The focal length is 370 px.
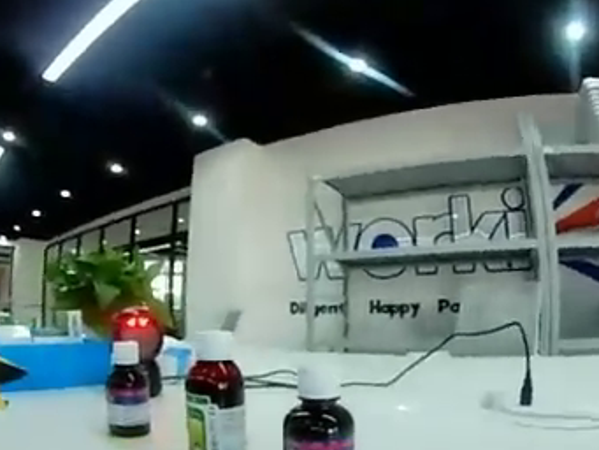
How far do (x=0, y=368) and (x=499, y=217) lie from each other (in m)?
2.763

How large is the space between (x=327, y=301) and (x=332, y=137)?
1441 millimetres

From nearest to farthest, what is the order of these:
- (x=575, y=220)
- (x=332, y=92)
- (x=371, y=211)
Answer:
(x=575, y=220), (x=371, y=211), (x=332, y=92)

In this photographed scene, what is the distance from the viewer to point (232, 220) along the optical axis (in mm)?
3343

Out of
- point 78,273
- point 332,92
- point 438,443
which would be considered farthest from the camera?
point 332,92

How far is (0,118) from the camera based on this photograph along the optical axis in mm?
2911

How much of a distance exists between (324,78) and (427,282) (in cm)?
187.5

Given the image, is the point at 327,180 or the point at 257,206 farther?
the point at 257,206

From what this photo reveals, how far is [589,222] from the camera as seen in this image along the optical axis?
6.732 ft

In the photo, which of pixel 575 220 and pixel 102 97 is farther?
pixel 102 97

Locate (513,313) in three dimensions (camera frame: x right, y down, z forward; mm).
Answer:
(1094, 410, 1633)

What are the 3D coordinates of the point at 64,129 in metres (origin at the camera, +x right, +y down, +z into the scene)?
(-2.541, -1.162, 3.419)

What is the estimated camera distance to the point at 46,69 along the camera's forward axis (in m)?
2.110

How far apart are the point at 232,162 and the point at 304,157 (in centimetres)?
69.4

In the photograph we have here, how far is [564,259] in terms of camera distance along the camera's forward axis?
2.045 m

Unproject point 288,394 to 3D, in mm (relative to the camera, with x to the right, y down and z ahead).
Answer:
(-17, 268, 548)

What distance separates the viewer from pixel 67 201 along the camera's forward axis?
5.047m

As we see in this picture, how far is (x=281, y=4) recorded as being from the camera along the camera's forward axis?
89.17 inches

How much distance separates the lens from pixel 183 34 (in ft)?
8.156

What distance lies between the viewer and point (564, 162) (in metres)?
1.942

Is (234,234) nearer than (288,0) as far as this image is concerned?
No

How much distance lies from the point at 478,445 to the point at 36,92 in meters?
3.917

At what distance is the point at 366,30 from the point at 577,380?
2648mm
